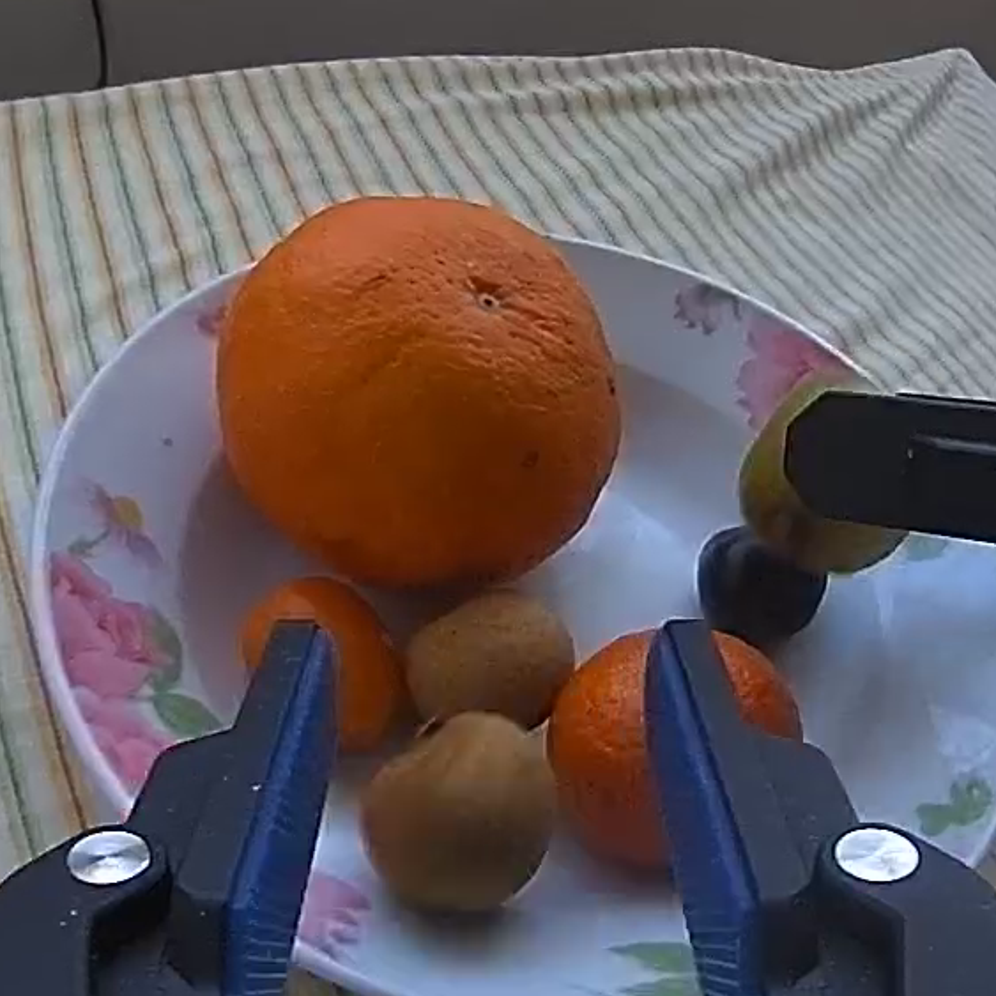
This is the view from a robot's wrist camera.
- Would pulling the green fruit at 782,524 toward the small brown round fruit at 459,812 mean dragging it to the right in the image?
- no
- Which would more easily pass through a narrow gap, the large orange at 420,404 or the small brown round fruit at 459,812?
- the small brown round fruit
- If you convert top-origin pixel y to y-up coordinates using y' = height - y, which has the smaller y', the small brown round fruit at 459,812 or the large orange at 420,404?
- the small brown round fruit
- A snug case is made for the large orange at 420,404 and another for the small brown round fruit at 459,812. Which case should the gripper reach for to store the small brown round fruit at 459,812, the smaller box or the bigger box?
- the smaller box
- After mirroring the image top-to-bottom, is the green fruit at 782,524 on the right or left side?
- right
